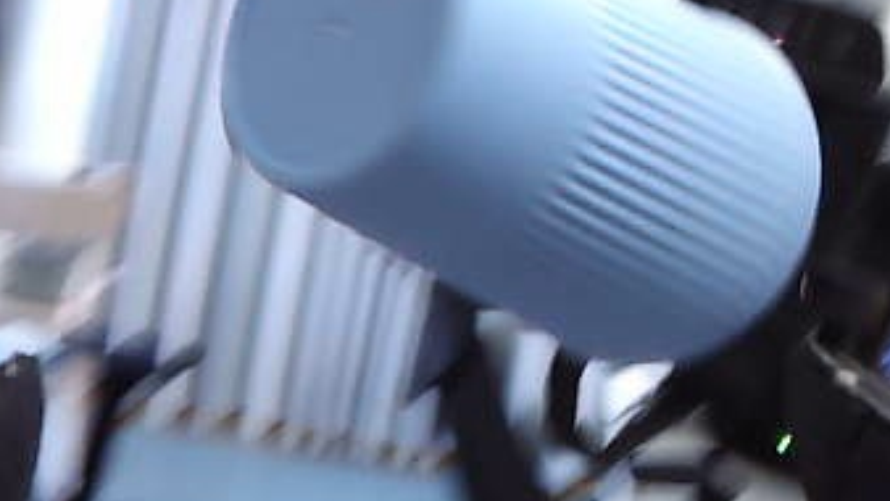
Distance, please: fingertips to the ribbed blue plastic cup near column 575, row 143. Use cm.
It's 10.8 cm.

